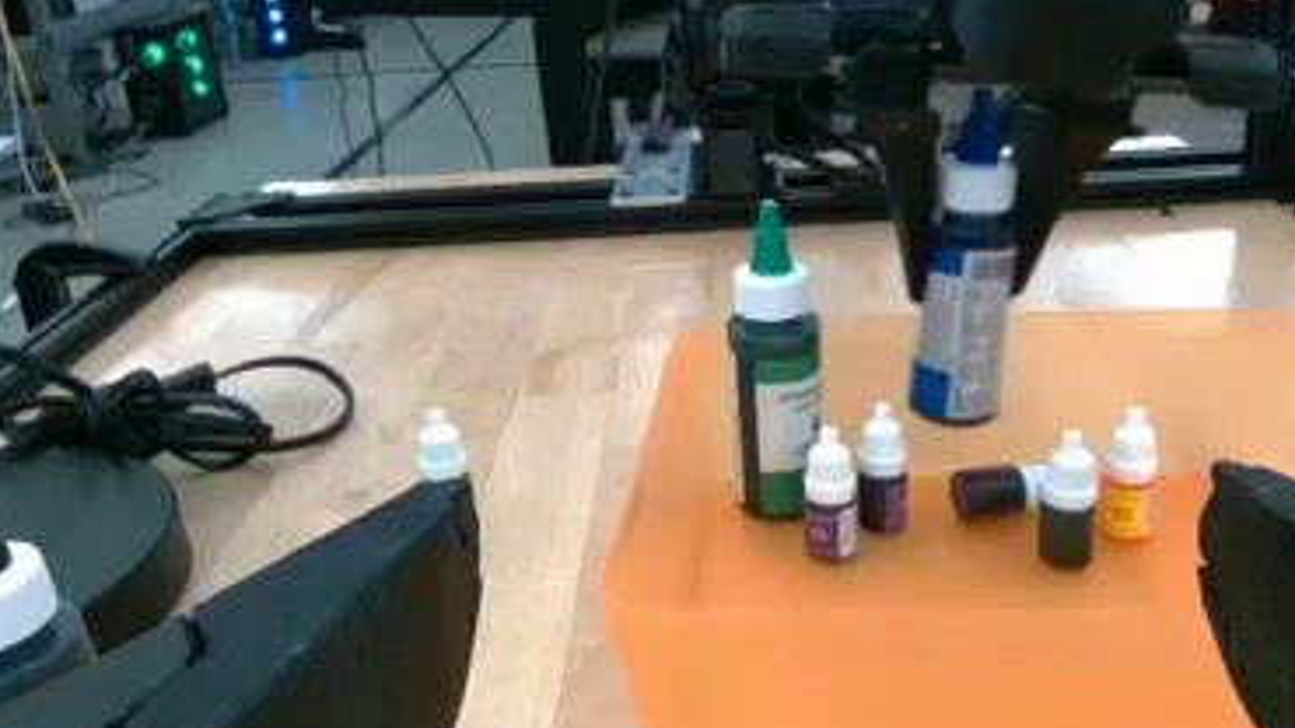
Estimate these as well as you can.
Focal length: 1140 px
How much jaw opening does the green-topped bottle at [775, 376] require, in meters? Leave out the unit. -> 0.031
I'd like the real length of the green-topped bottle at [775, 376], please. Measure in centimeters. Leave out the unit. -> 12.0
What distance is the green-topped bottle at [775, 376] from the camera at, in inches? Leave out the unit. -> 16.1
